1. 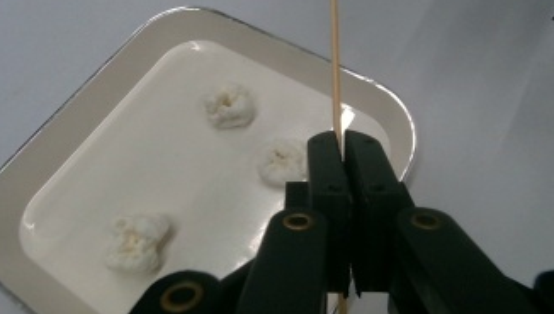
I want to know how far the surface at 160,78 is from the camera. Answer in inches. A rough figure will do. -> 8 in
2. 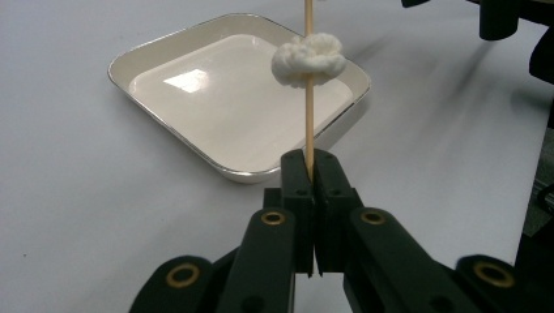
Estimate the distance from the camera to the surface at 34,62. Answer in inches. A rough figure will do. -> 8 in
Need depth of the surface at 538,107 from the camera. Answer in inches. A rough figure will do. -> 10 in
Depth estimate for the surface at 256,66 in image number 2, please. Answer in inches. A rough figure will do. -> 9 in
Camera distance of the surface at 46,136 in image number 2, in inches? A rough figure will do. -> 7 in
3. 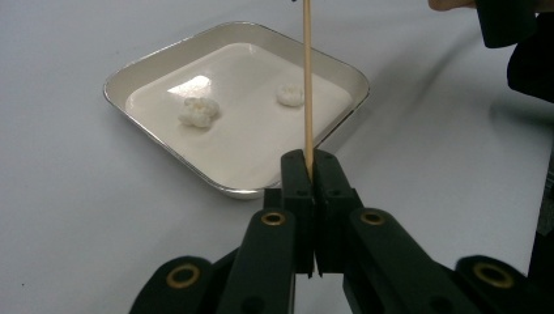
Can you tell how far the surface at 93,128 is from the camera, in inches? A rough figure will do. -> 7 in
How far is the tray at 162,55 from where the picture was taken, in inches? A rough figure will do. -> 9 in
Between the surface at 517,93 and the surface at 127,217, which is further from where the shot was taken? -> The surface at 517,93
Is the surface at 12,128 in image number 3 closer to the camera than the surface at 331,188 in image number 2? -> No
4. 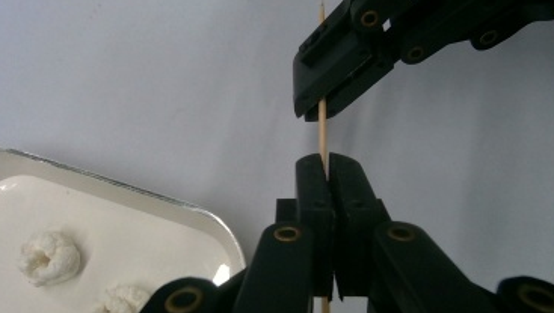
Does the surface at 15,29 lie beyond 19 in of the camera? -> No
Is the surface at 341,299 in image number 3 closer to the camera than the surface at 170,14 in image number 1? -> Yes
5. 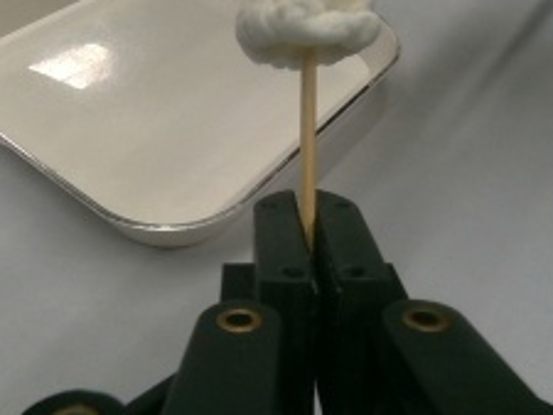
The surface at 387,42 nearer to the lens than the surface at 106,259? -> No
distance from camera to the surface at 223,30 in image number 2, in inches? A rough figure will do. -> 10 in
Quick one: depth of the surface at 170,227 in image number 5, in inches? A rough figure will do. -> 6 in
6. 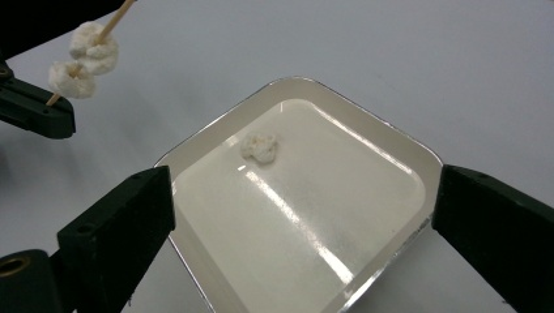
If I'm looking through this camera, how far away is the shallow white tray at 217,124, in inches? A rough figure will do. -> 8 in
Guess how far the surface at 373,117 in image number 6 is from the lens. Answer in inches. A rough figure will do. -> 7 in
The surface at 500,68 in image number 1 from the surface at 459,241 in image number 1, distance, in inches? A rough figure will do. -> 6 in
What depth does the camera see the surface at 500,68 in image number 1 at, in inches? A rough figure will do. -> 7 in
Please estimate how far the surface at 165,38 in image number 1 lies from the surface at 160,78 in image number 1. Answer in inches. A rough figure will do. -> 1 in
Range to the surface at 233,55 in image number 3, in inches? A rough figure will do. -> 10 in
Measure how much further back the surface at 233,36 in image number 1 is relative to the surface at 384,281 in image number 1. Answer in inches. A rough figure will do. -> 5 in
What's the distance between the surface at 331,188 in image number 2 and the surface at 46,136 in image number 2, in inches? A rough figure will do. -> 7 in
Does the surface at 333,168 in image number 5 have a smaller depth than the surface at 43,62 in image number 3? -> Yes
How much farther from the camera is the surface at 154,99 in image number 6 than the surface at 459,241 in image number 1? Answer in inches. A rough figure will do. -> 8 in
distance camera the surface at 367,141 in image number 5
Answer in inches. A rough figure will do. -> 8 in
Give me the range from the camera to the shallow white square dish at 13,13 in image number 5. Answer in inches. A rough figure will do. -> 9 in
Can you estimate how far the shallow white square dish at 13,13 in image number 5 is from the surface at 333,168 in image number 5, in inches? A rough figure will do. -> 6 in
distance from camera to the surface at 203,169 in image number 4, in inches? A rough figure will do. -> 6 in
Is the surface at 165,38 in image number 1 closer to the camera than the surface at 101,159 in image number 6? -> Yes
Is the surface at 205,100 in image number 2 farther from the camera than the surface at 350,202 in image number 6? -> Yes
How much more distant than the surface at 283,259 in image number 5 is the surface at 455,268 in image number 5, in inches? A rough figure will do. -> 4 in
